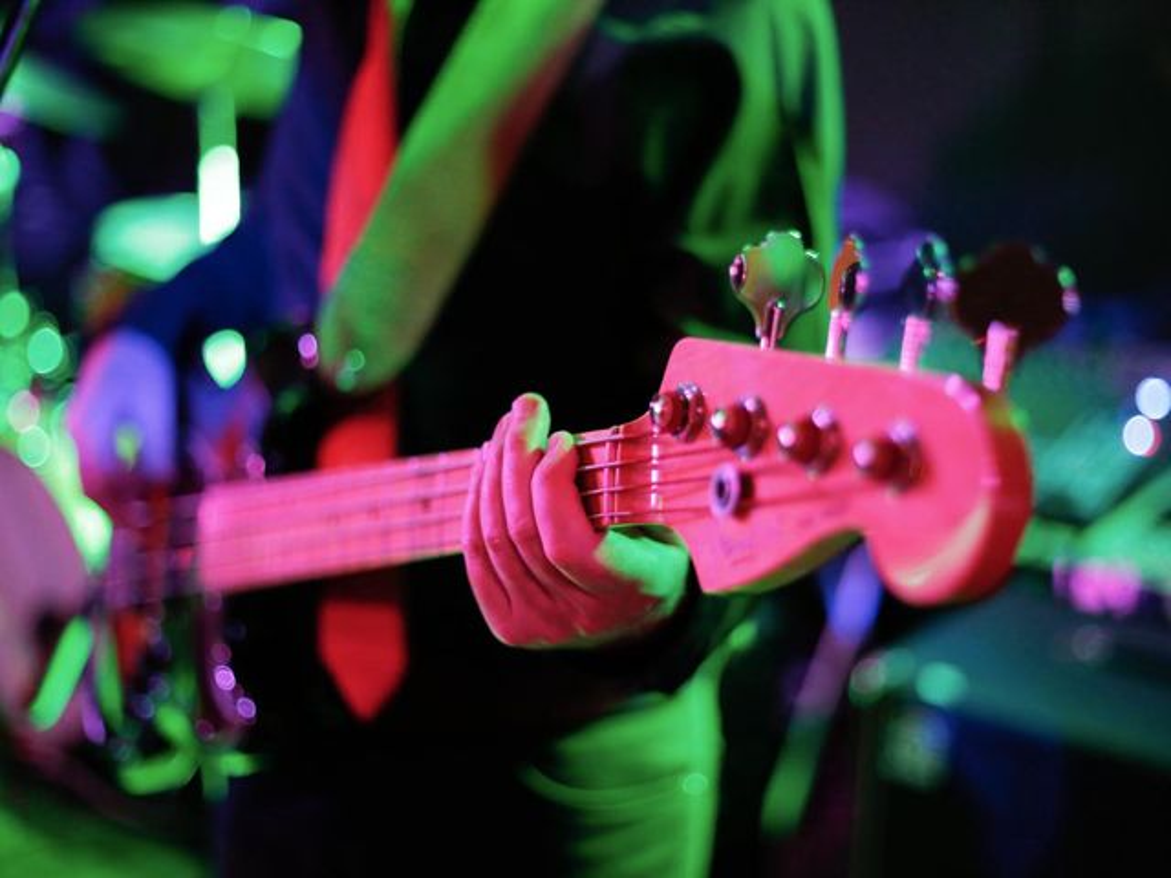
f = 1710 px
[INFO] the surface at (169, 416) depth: 1358 mm
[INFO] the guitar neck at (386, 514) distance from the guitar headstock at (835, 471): 375 mm
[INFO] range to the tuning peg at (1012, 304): 809 mm
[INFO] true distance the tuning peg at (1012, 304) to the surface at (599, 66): 396 mm
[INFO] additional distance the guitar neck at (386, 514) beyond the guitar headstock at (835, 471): 289 mm
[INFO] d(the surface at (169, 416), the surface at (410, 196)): 334 mm
